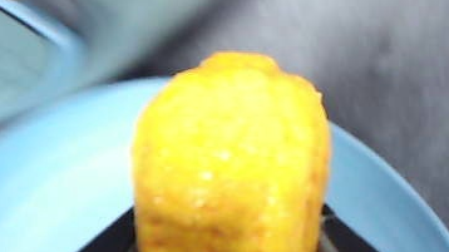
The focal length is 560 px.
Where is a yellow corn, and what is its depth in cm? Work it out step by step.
Pixel: (231, 151)
Endpoints: (137, 230), (319, 230)
Size in pixels = 319 - 137 = 182 px
Actual size: about 3.2 cm
Depth = focal length * actual size / size in pixels = 560 * 3.2 / 182 = 9.8 cm
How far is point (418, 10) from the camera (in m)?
0.197
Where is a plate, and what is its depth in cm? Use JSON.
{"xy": [35, 193], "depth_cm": 20.2}
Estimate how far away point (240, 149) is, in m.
0.092
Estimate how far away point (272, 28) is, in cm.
20.8
